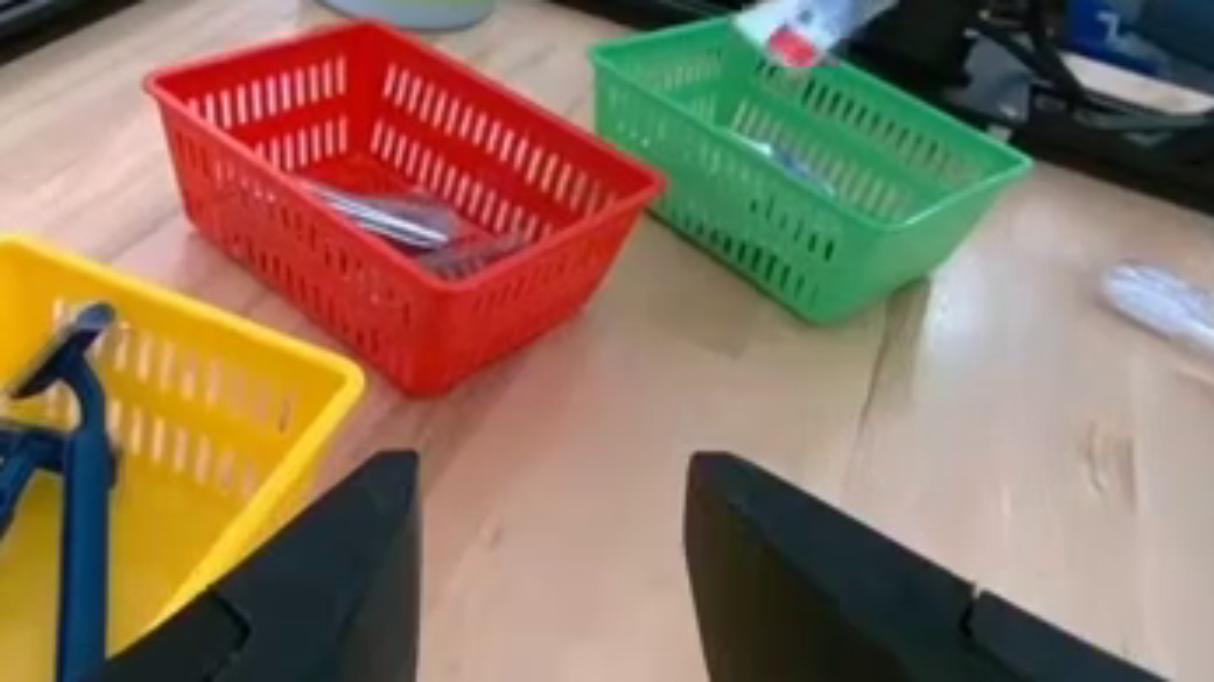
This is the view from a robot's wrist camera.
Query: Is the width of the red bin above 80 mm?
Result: Yes
